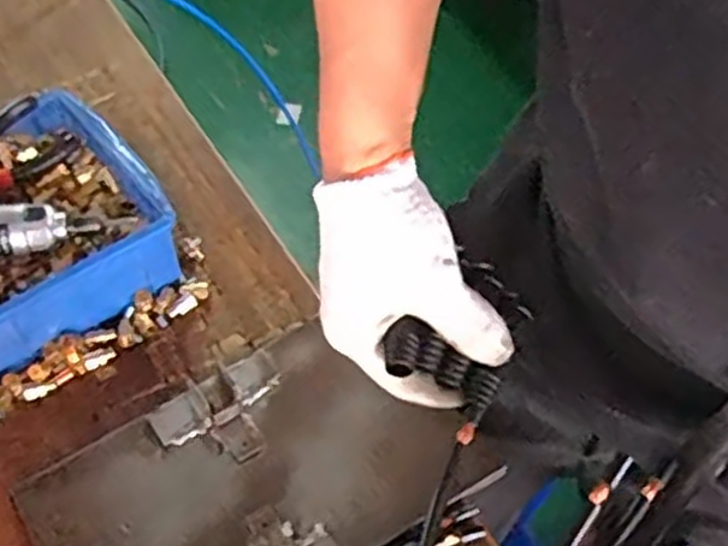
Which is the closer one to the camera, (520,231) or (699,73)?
(699,73)

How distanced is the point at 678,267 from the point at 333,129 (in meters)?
0.20

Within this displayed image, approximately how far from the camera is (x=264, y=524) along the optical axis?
572mm

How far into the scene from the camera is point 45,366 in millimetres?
647

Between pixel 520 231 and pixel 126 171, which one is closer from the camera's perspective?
pixel 520 231

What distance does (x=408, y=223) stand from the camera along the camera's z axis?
44.8 cm

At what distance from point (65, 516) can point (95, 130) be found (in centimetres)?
31.5

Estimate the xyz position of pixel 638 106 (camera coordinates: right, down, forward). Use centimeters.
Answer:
(9.9, -6.1, 31.8)

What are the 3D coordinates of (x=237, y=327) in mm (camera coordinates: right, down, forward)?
(-103, 44, 690)

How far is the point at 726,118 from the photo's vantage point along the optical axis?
0.937ft

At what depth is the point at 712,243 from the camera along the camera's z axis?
1.052ft

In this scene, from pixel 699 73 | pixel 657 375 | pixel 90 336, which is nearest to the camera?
pixel 699 73

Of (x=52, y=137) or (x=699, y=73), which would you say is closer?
(x=699, y=73)

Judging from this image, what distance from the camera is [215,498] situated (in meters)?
0.58

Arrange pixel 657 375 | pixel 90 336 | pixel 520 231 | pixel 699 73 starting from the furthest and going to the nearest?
pixel 90 336, pixel 520 231, pixel 657 375, pixel 699 73

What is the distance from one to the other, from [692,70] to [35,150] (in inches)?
22.84

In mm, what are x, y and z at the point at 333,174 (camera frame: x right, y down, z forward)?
(-17, -53, 462)

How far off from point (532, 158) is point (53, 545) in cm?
40.6

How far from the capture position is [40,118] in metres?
0.73

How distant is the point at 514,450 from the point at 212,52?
4.574 feet

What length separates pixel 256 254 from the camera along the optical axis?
0.75 m

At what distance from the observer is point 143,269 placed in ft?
2.20

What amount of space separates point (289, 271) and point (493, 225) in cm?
22.2
